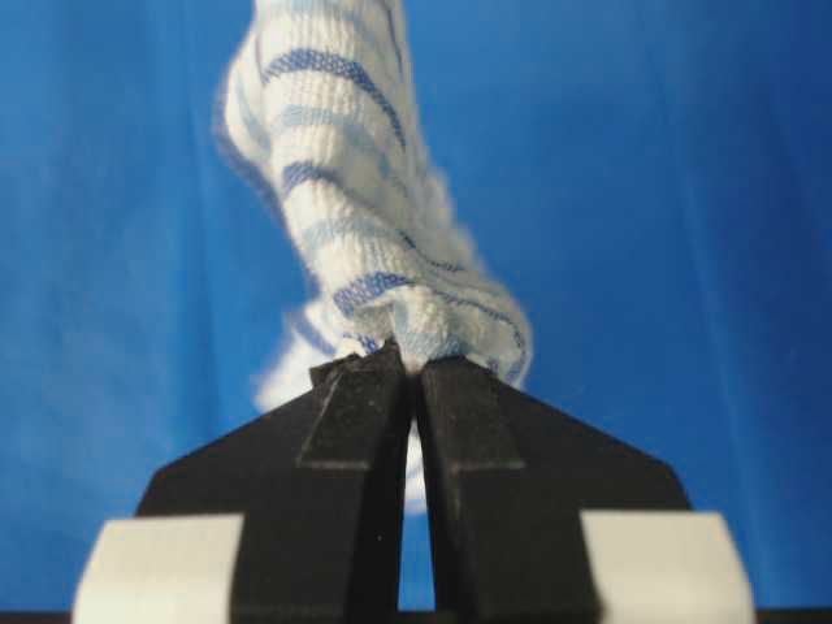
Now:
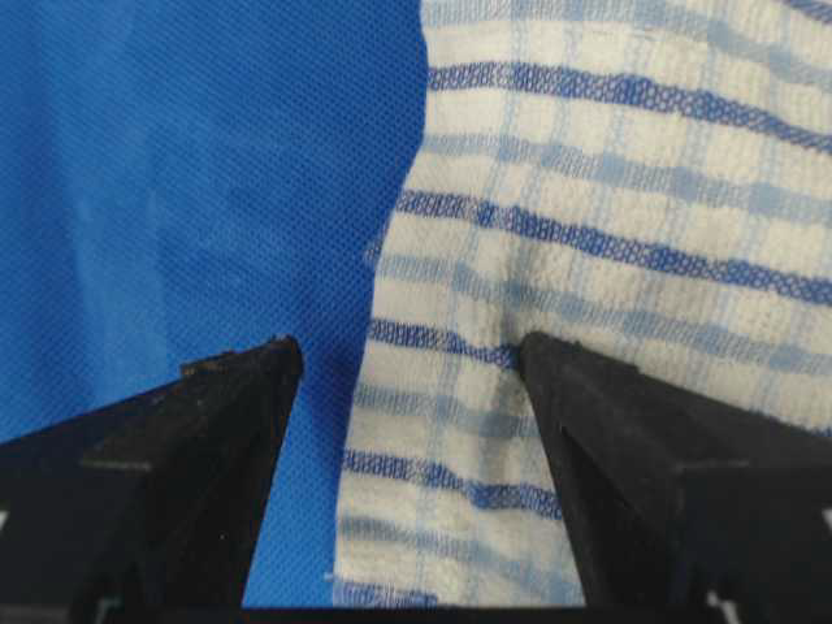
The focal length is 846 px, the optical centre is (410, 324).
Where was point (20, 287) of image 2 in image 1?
[208, 391]
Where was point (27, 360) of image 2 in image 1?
[209, 420]
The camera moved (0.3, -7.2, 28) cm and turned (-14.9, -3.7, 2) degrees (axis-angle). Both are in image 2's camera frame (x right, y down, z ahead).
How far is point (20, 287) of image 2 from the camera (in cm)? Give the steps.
In image 1: (208, 391)
Lens distortion: small
Corrected for the turn = (208, 391) rotated by (14.9, 3.7, -2) degrees = (262, 176)
Parallax in x = 262 − 20 = 242 px
Pixels from centre = 262 − 410 = -148 px
Depth = (focal length × move right − pixels from centre × move ahead) ÷ parallax = (846 × 0.3 − (-148) × 28) ÷ 242 = (253.8 − (-4144)) ÷ 242 = 4397.8 ÷ 242 = 18.2 cm
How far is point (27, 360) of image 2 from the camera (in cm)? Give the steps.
In image 1: (209, 420)
Lens distortion: small
Corrected for the turn = (209, 420) rotated by (14.9, 3.7, -2) degrees = (265, 205)
Parallax in x = 265 − 27 = 238 px
Pixels from centre = 265 − 410 = -145 px
Depth = (focal length × move right − pixels from centre × move ahead) ÷ parallax = (846 × 0.3 − (-145) × 28) ÷ 238 = (253.8 − (-4060)) ÷ 238 = 4313.8 ÷ 238 = 18.1 cm
